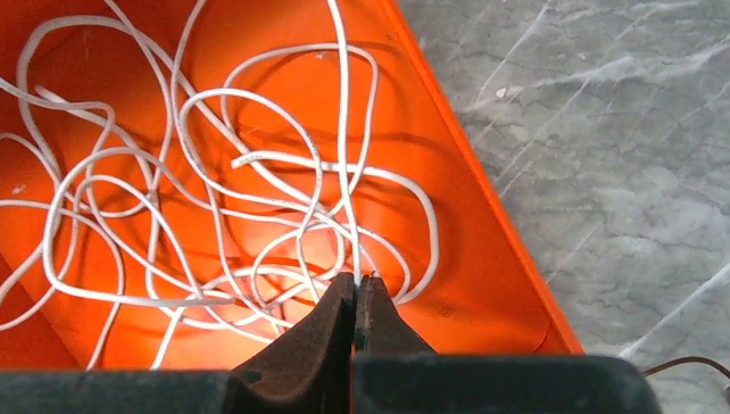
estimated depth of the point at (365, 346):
3.5 in
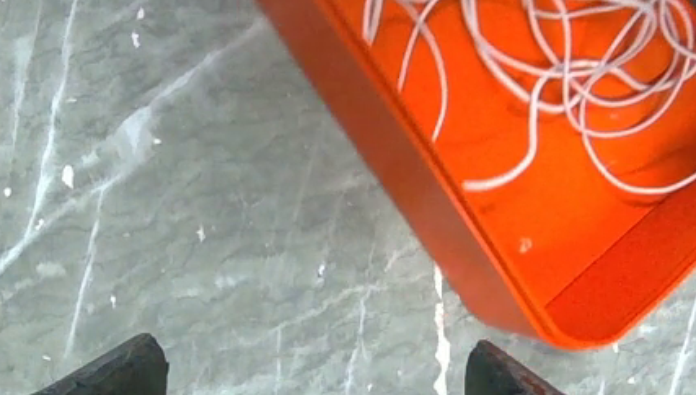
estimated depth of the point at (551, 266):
11.6 in
